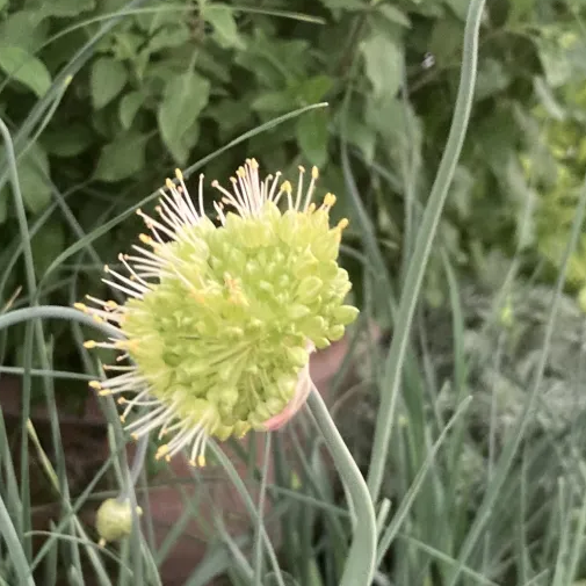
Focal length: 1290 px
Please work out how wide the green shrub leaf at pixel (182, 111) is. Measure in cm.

Looks like 2.3 centimeters.

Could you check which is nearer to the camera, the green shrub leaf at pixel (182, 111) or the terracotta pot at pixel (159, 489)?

It looks like the green shrub leaf is nearer.

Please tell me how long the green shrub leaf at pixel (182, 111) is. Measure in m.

I'd put the green shrub leaf at pixel (182, 111) at 0.051 meters.

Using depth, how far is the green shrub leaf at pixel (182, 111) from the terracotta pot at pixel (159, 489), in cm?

Looks like 25.8 centimeters.

